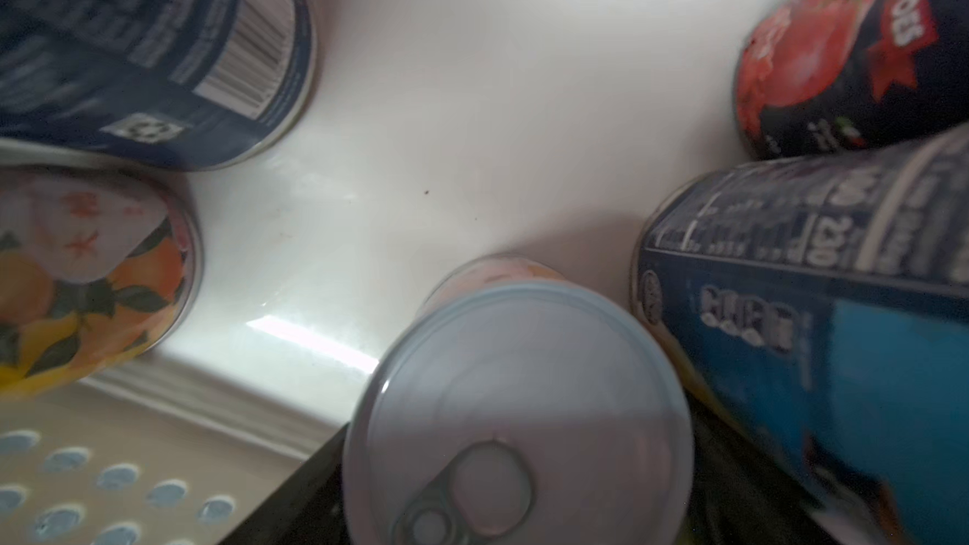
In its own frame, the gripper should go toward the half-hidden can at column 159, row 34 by 7 centimeters to the left and 9 centimeters up.
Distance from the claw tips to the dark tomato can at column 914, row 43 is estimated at 13 centimeters.
